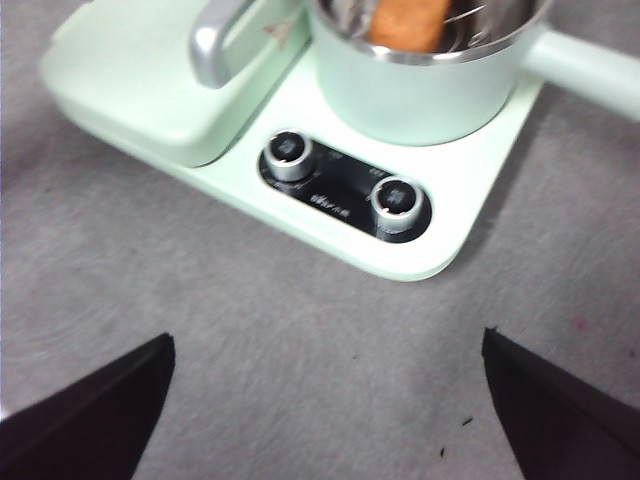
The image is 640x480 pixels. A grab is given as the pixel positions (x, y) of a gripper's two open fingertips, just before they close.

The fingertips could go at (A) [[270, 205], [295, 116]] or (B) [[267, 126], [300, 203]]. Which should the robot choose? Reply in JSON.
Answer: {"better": "B", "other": "blocked"}

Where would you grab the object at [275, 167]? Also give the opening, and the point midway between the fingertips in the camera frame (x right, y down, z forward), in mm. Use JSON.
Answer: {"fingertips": [[267, 132], [322, 184]], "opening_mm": 62, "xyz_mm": [-24, -59, 327]}

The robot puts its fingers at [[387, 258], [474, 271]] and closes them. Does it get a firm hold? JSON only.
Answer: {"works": false, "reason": "misses"}

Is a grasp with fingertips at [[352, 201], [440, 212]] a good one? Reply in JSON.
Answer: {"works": true}

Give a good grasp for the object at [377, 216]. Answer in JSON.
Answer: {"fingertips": [[356, 202], [436, 214]]}

